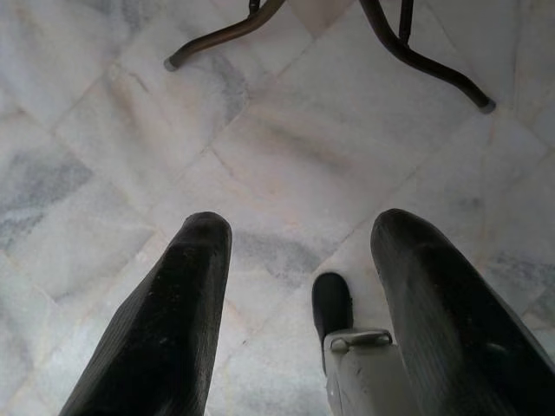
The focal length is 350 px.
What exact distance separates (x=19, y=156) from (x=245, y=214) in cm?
51.1

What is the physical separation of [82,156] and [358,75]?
0.594 metres

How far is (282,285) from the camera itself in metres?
0.672

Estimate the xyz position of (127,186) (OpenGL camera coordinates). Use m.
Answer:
(-0.313, 0.042, -0.719)

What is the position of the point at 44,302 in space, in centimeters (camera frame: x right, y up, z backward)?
(-48.2, -19.4, -71.3)

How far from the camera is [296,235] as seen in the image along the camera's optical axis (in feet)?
2.229

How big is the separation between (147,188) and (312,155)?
340 mm

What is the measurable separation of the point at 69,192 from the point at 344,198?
0.566 metres

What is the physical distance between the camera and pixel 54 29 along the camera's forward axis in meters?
0.784

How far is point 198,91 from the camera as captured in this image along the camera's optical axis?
0.727m

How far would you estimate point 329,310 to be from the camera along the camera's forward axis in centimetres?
62.6

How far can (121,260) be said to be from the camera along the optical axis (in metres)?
0.705

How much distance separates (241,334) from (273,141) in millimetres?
379

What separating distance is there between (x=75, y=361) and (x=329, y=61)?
0.788m

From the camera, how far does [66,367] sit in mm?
697

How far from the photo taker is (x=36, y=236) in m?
0.728

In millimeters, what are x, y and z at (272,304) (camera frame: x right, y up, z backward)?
(-15, -186, -670)

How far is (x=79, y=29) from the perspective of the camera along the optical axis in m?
0.776
